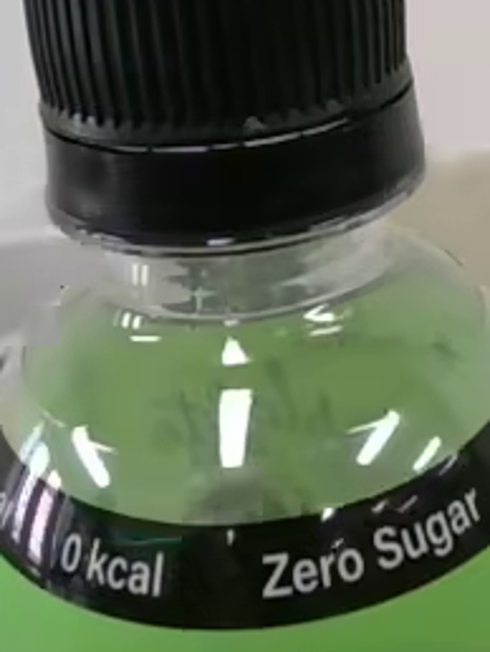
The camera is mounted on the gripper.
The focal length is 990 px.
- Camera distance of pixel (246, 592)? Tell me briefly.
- Roughly 9.2 centimetres from the viewpoint.
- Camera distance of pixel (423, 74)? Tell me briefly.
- Roughly 36.7 centimetres from the viewpoint.
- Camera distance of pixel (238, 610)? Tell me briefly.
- Roughly 9.2 centimetres from the viewpoint.
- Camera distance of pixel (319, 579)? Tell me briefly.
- Roughly 9.2 centimetres from the viewpoint.
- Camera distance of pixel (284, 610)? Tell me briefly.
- Roughly 9.2 centimetres from the viewpoint.
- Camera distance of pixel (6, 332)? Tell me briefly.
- Roughly 40.5 centimetres from the viewpoint.
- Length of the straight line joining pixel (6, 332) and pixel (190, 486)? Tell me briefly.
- Around 32.4 centimetres, point to point.
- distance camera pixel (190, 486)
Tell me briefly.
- It's about 9.4 centimetres away.
